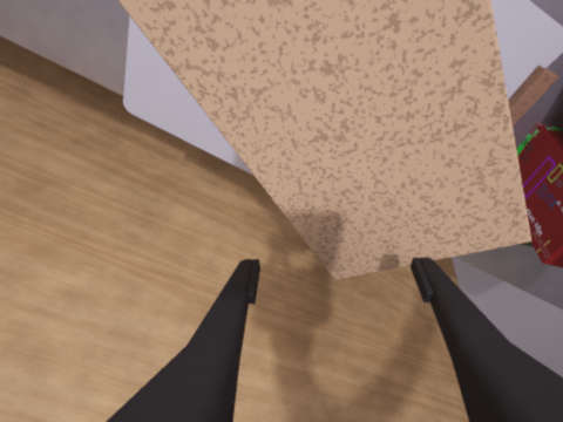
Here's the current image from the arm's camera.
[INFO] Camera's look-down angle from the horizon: 46°
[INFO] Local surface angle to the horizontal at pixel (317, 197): 0°
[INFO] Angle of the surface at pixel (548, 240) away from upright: 0°
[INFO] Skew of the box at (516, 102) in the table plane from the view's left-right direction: 73°
